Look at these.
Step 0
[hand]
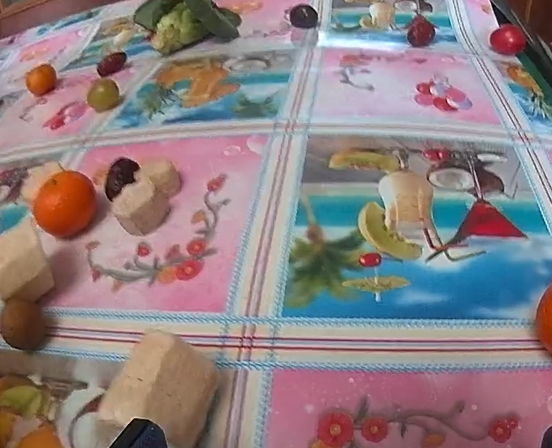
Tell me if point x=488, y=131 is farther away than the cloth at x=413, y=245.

yep

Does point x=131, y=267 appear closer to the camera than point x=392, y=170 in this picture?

yep

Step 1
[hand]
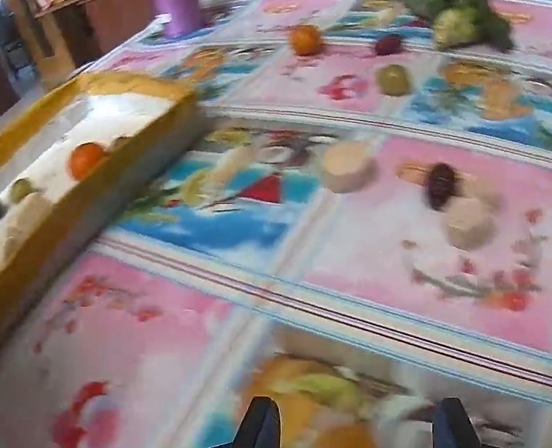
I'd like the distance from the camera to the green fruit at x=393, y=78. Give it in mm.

313 mm

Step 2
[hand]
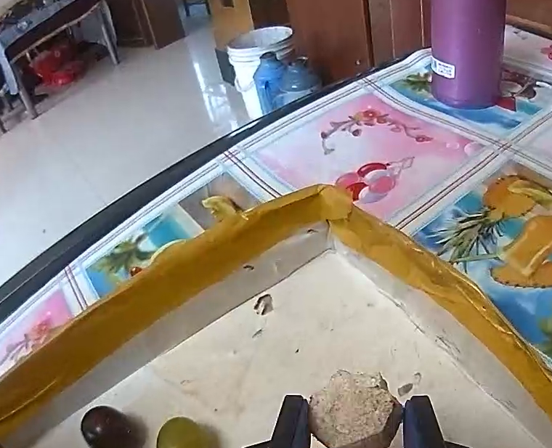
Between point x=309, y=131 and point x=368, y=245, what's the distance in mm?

172 mm

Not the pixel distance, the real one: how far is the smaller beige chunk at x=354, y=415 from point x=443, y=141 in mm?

261 mm

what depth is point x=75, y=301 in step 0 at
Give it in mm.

187 mm

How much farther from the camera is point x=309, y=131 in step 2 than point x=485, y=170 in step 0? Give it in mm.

131 mm

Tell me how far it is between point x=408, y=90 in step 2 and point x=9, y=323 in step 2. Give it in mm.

380 mm

